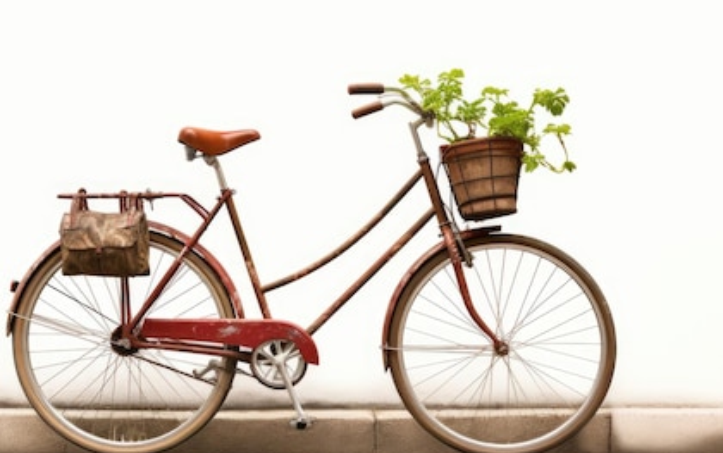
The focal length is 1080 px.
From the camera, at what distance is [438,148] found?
5.19 m

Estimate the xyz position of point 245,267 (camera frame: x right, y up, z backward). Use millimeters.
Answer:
(-569, -202, -5262)

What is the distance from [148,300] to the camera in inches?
192

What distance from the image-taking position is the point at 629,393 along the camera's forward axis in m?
5.39

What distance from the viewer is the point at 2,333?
17.2 ft

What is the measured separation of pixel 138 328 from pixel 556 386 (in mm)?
2035

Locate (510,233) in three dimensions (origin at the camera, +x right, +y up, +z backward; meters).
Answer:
(0.69, -0.03, -5.03)

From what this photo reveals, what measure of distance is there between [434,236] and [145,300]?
144 cm

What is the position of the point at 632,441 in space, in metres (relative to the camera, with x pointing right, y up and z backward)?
(1.30, -1.04, -5.26)

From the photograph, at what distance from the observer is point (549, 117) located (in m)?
5.29

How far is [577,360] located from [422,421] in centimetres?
86

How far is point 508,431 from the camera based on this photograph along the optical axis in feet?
17.2

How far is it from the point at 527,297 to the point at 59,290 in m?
2.24

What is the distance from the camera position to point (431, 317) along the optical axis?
17.2 feet

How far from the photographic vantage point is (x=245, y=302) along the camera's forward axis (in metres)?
5.25

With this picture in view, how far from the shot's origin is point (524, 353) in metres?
5.32

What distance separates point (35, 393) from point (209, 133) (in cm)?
148

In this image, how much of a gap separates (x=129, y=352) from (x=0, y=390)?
810 millimetres
